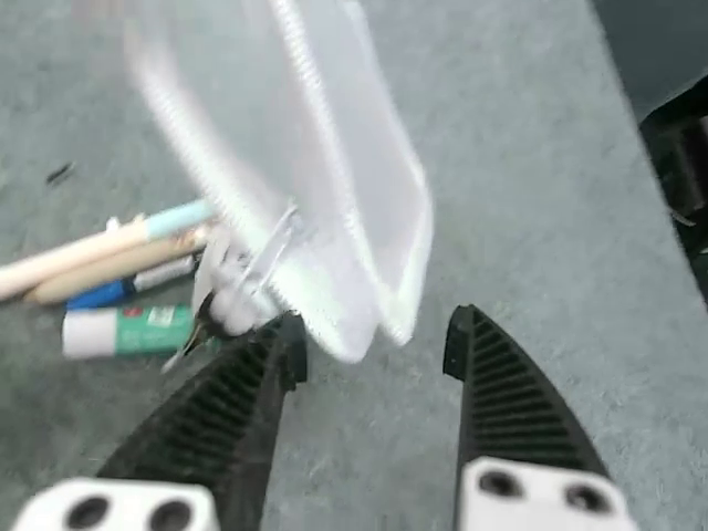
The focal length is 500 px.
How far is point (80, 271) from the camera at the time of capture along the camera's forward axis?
234 millimetres

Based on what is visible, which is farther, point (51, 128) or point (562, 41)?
point (562, 41)

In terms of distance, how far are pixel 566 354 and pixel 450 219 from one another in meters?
0.135

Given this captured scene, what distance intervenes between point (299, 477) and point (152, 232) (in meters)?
0.154

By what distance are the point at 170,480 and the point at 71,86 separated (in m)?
0.234

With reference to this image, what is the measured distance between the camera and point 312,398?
0.934 feet

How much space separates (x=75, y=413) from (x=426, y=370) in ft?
0.638

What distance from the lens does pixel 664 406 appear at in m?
0.402

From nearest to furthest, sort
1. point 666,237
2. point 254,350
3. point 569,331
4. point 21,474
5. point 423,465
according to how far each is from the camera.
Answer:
point 254,350 → point 21,474 → point 423,465 → point 569,331 → point 666,237

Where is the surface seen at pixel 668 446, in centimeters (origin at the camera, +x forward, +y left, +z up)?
(40.1, -25.6, -14.9)

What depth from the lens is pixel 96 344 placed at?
23.3cm

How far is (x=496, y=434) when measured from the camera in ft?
0.287

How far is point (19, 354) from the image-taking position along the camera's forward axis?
23.2cm

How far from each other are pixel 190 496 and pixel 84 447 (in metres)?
0.204

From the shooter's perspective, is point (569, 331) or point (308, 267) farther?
point (569, 331)

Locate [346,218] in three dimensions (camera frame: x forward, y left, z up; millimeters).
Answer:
(123, 0, 10)

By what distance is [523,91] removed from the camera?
36.9cm

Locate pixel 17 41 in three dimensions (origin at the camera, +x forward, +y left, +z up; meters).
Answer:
(0.239, 0.158, 0.104)

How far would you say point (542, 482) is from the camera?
0.075 m

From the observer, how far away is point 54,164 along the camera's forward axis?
0.243 metres

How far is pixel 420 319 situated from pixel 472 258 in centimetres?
5.8

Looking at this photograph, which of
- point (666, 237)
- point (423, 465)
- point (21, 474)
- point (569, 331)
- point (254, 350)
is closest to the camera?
point (254, 350)

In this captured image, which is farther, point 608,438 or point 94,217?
point 608,438
